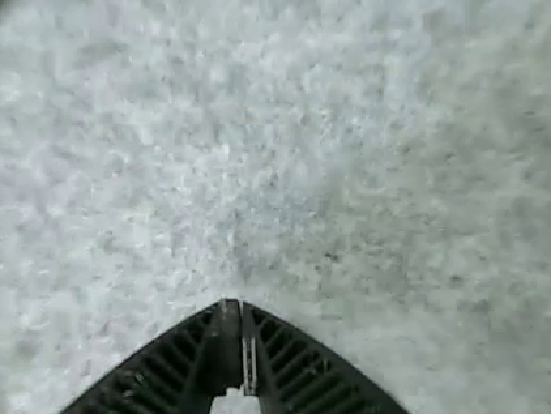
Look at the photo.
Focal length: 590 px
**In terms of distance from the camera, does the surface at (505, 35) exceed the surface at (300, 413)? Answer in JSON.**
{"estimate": true}

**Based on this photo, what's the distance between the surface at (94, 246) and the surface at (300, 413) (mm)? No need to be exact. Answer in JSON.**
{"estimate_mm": 71}

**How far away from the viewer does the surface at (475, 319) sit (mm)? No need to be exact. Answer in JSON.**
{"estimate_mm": 143}

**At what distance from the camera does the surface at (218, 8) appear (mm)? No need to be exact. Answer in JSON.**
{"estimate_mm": 134}

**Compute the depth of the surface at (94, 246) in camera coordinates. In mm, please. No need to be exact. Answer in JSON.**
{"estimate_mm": 140}

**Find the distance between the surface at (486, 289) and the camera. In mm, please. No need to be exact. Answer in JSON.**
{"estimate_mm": 142}

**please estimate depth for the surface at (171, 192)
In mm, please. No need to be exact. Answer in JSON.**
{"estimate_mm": 139}

